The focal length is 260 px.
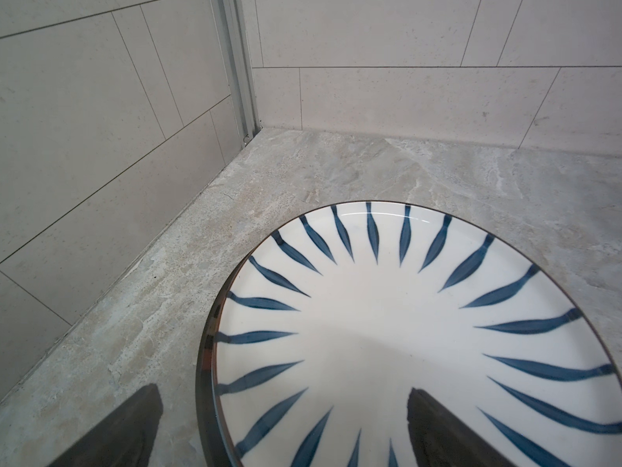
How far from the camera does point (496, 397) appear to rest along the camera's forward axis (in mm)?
137

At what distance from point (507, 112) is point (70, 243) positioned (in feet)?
1.72

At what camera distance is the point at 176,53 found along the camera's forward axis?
32.3 cm

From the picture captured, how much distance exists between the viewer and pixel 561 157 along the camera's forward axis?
1.100 feet

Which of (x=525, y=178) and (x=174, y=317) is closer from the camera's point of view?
(x=174, y=317)

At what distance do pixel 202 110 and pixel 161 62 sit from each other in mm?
80

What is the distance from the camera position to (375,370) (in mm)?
147

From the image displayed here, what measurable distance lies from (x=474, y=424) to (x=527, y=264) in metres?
0.10

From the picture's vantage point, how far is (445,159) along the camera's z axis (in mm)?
344

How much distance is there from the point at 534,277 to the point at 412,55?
301 mm

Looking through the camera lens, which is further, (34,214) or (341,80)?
(341,80)

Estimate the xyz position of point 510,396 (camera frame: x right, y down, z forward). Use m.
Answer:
(0.098, 0.076, 0.137)

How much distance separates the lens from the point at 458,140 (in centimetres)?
40.5

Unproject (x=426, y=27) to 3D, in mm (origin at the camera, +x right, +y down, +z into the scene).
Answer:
(133, -227, 343)

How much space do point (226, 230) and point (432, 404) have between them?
0.23m

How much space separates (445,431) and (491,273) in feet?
0.46

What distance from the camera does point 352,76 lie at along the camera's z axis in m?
0.40

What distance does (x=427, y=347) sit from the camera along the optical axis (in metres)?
0.15

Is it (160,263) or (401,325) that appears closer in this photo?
(401,325)

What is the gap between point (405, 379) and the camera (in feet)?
0.47

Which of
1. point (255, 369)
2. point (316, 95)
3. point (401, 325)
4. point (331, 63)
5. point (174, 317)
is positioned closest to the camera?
point (255, 369)

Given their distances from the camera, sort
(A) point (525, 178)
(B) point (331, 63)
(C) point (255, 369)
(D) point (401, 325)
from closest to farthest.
1. (C) point (255, 369)
2. (D) point (401, 325)
3. (A) point (525, 178)
4. (B) point (331, 63)

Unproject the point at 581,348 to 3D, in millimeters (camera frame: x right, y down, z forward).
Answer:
(137, 55, 147)
